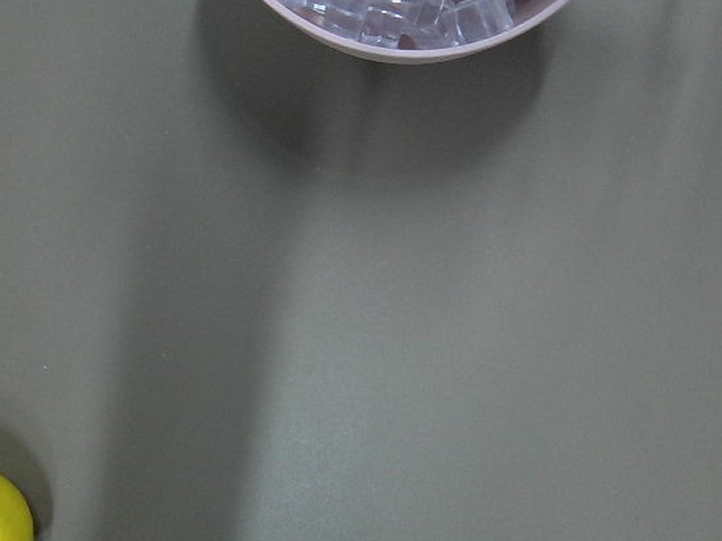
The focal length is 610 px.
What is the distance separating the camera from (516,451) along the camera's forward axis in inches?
14.71

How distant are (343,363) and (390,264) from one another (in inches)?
2.59

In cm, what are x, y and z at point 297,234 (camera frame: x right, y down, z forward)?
(-3.8, -2.2, 36.1)

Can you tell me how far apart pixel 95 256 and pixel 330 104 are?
0.17 meters

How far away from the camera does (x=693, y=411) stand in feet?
1.22

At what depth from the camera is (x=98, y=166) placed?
0.36 m

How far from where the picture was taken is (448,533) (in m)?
0.38

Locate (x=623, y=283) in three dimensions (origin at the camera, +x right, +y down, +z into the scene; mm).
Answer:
(157, 8, 366)

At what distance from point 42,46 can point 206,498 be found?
284 millimetres

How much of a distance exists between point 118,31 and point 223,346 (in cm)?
19.4

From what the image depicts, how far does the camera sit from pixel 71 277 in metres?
0.36

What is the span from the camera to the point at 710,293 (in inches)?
14.45

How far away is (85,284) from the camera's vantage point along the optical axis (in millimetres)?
362

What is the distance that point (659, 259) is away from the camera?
365mm

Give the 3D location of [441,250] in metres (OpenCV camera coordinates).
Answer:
(0.048, -0.012, 0.363)

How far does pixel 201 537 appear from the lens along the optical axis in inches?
14.77

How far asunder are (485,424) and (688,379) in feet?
0.41

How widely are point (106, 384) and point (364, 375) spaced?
15.6cm
